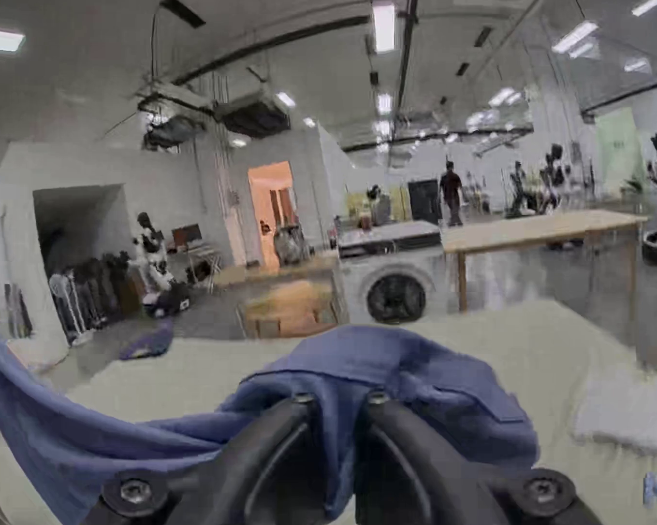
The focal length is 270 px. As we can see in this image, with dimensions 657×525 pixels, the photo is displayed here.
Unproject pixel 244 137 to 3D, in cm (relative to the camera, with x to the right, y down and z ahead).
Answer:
(-218.7, -322.0, 643.3)

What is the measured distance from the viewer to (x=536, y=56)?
3.92 metres

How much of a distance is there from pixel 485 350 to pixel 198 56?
7266 millimetres

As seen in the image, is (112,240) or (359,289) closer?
(359,289)

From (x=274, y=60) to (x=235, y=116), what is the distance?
8.816ft

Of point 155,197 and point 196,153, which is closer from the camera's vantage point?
point 155,197

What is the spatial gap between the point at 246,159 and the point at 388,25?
15.709 ft

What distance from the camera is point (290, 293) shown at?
219.2 cm

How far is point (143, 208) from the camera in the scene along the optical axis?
463.2 cm

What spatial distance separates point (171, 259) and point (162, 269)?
1.78m

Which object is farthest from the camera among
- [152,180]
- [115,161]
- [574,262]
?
[152,180]

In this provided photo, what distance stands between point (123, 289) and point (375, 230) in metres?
4.60

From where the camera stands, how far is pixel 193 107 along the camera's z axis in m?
4.58

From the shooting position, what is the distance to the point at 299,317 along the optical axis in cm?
177.6

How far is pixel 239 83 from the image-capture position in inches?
260.92

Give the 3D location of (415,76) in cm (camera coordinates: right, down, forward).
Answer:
(262.6, -573.4, 690.8)

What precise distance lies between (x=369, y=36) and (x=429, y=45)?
1.79 meters

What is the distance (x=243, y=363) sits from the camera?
96.1 centimetres

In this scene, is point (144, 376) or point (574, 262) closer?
point (144, 376)

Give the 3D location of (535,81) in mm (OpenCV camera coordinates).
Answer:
(4707, -4156, 4167)

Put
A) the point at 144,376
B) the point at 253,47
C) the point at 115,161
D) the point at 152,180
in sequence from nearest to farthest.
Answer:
the point at 144,376, the point at 253,47, the point at 115,161, the point at 152,180

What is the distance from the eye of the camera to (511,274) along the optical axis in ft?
9.64

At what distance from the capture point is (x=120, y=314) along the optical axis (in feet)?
13.43
